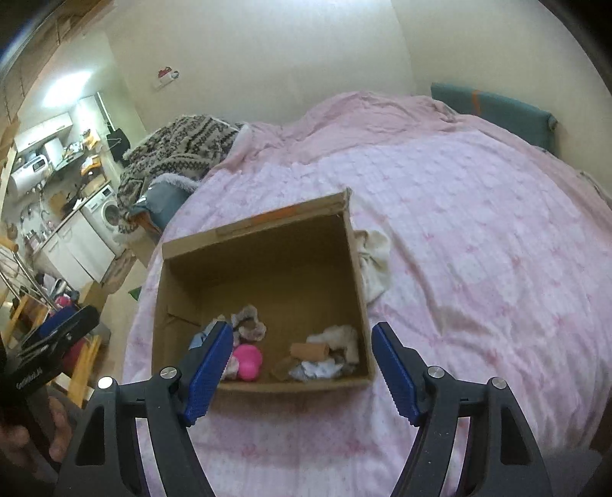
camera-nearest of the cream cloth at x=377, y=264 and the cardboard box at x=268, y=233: the cardboard box
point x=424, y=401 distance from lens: 6 cm
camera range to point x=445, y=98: 93 cm
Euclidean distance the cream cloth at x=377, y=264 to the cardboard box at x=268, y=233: 18 cm
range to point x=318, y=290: 34 cm
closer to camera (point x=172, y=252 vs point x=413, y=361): point x=413, y=361
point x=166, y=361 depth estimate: 28 cm
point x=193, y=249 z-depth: 31 cm
